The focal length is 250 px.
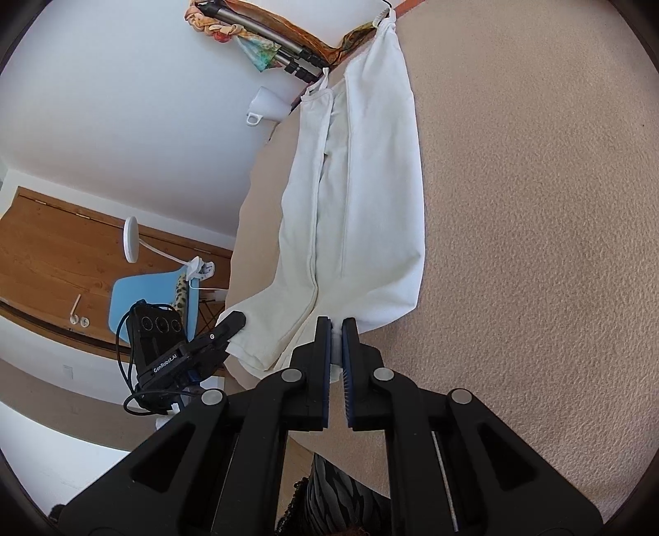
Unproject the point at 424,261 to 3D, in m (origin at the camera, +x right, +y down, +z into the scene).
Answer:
(0.058, 0.001, 0.150)

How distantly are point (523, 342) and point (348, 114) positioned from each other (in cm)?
26.4

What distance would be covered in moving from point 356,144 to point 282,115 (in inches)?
16.33

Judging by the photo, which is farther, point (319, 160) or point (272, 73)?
point (272, 73)

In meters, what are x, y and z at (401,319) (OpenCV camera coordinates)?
(0.044, 0.037, 0.153)

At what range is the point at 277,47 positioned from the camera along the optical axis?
34.8 cm

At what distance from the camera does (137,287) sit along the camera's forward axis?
86.8 centimetres

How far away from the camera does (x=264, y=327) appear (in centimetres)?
25.2

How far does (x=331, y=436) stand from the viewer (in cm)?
16.9

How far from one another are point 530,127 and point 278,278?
0.278 m

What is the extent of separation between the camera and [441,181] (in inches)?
6.00

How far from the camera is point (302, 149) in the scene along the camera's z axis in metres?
0.338

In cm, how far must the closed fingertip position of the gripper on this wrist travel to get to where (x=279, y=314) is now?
13.7

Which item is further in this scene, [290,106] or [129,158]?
[129,158]

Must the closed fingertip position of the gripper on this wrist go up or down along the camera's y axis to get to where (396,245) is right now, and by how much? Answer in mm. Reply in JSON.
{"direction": "up", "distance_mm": 46}

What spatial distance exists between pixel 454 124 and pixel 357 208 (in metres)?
0.105

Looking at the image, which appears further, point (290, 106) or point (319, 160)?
point (290, 106)

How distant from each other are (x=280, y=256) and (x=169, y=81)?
2.081ft

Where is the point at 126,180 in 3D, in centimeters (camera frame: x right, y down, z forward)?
(-108.8, -42.2, 97.6)

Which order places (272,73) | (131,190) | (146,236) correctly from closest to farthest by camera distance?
(272,73), (131,190), (146,236)

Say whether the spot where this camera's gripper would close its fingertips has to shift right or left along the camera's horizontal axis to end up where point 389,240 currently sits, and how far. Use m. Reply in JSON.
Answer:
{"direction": "right", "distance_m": 0.039}

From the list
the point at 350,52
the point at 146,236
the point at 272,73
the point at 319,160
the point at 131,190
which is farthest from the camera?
the point at 146,236

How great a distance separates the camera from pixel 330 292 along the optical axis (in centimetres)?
20.4

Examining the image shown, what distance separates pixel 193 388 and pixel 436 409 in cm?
29.1

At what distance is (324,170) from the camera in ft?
0.902

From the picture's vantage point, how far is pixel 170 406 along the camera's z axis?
0.770 ft

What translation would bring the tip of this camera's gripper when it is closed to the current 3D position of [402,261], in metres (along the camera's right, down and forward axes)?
(0.044, -0.036, 0.028)
